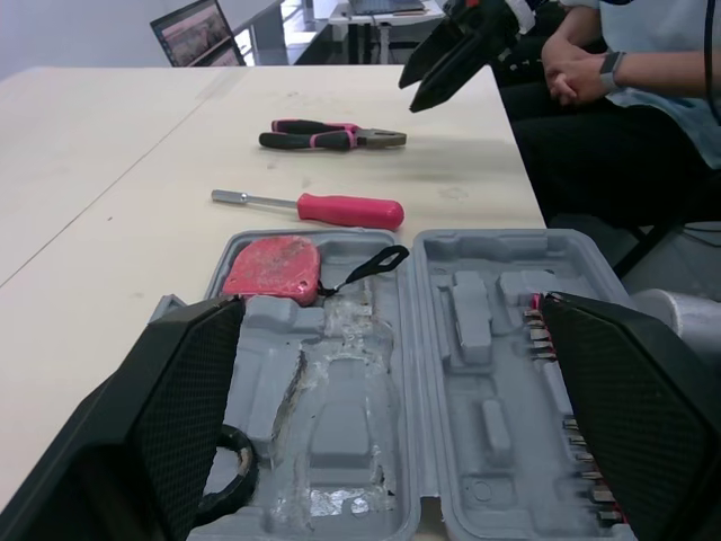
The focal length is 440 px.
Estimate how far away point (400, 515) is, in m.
0.174
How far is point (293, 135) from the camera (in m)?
0.476
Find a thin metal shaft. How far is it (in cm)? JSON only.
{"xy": [239, 197], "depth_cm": 39.1}
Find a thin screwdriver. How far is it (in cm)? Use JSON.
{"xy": [331, 209], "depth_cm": 35.4}
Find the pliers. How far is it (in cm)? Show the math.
Location: (291, 134)
Edges: (260, 134), (406, 136)
Size in pixels = sqrt((406 - 260)^2 + (136 - 134)^2) = 146 px
Real size ≈ 15.7 cm
Depth = focal length * real size / size in pixels = 440 * 15.7 / 146 = 47.3 cm
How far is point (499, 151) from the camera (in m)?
0.457
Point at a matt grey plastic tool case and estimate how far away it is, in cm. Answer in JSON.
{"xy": [386, 395], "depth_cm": 22.1}
